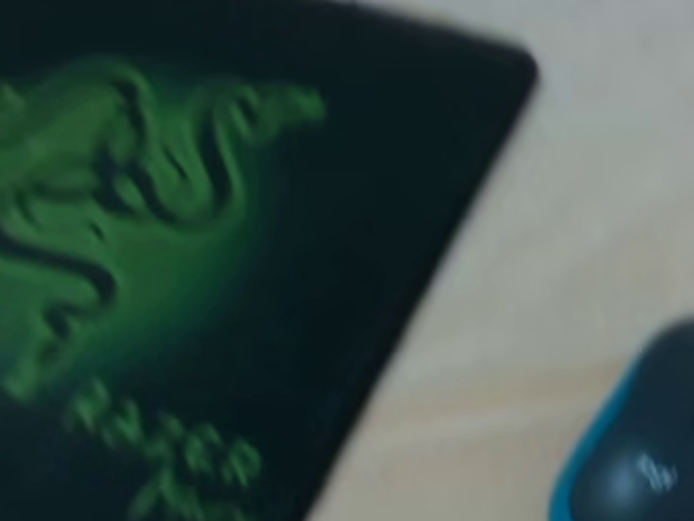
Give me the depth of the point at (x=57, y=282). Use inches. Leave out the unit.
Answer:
18
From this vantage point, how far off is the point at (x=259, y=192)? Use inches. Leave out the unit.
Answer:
19
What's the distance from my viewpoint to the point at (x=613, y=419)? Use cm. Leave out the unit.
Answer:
36
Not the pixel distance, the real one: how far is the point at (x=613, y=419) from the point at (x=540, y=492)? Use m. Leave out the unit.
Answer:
0.04
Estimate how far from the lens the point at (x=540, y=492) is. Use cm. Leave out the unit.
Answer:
39
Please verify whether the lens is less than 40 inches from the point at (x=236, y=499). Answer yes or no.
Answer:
yes
